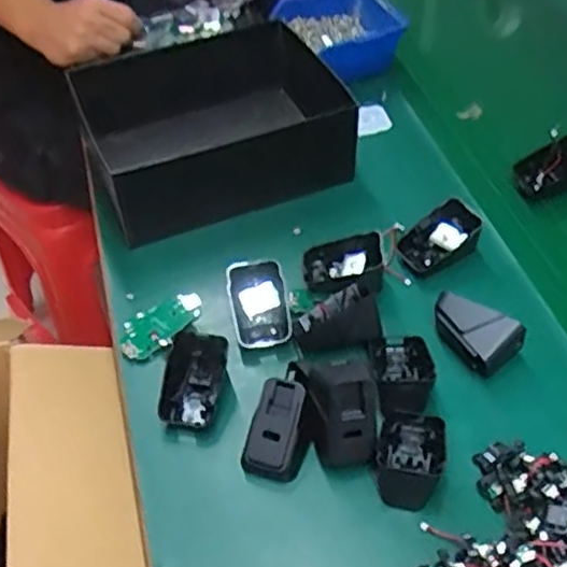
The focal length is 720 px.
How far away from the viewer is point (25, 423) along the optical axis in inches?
25.91

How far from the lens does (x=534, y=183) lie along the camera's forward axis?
68.5 cm

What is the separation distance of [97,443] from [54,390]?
0.069 m

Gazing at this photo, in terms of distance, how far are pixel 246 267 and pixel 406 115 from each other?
0.300m

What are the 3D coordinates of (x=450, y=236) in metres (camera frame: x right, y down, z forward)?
(0.144, -0.040, 0.626)

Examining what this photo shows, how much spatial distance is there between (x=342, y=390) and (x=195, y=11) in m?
0.620

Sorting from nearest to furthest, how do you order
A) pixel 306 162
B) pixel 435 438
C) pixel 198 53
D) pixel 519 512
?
pixel 519 512, pixel 435 438, pixel 306 162, pixel 198 53

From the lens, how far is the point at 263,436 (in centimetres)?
49.6

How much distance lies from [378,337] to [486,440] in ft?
0.371

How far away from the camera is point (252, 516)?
48.6 centimetres

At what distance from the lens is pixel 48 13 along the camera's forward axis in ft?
2.745

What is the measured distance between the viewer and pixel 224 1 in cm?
94.6

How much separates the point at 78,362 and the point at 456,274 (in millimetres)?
370

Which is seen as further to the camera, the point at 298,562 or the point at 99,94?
the point at 99,94

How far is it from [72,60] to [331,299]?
475 millimetres

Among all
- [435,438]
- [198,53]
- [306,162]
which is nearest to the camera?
[435,438]

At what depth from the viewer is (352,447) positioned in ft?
1.589

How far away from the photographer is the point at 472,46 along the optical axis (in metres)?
1.803

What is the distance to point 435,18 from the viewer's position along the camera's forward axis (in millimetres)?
1726

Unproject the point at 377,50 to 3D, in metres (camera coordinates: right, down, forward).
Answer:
(0.099, -0.246, 0.776)

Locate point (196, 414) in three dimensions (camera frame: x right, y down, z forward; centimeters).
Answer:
(-6.5, 9.9, 53.6)

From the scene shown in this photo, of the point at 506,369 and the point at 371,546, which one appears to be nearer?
the point at 371,546

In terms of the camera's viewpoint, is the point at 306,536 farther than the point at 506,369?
No
